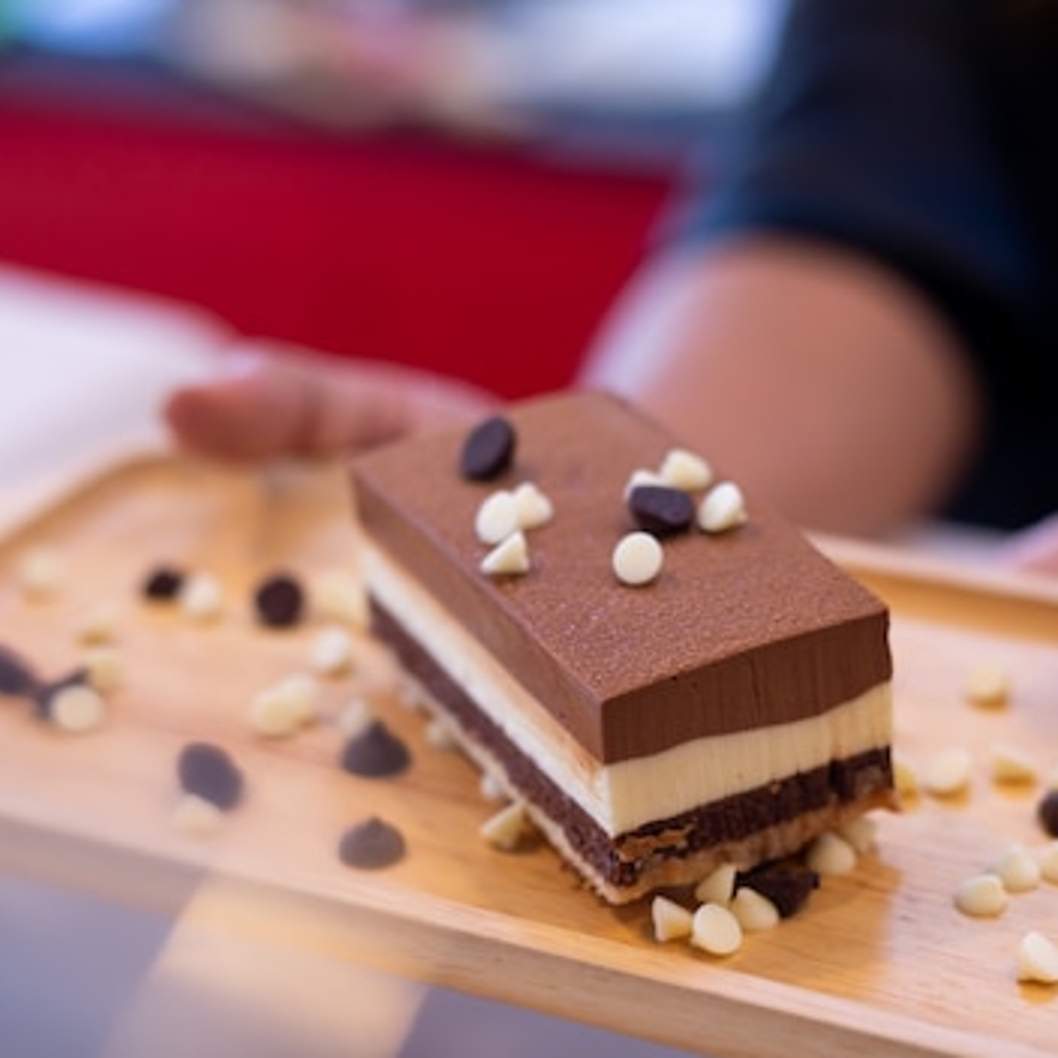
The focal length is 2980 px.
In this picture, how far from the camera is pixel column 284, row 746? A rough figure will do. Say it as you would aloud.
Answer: Forty-eight centimetres.
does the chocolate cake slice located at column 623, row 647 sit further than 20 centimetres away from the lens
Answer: Yes.
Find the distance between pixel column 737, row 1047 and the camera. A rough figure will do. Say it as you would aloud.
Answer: Forty-one centimetres.
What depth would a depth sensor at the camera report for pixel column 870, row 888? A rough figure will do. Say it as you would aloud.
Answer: Forty-four centimetres.
